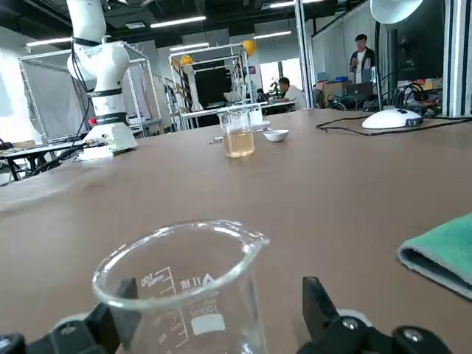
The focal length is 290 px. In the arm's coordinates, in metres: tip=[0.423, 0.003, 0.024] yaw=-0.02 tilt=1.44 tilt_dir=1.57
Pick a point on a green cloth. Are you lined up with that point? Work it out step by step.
Green cloth: at (439, 254)
Spot straight below the gripper: (230, 326)
Error right in the image ≈ 0.134 m
Error up in the image ≈ 0.022 m
Image right, in the arm's axes = (cos(yaw), sin(yaw)) = (cos(-0.02), sin(-0.02)) = (1.000, -0.020)
Image up, in the arm's axes = (-sin(yaw), cos(yaw)) = (0.020, 1.000)
Move = error right × image right + error up × image up = 0.134 × (1.000, -0.020) + 0.022 × (0.020, 1.000) = (0.134, 0.019) m
Target = tip + move = (0.423, 0.003) + (0.134, 0.019) = (0.557, 0.022) m
Distance to move = √(0.134² + 0.019²) = 0.135 m
Lined up (within 0.02 m)? 0.135 ≥ 0.02, so no
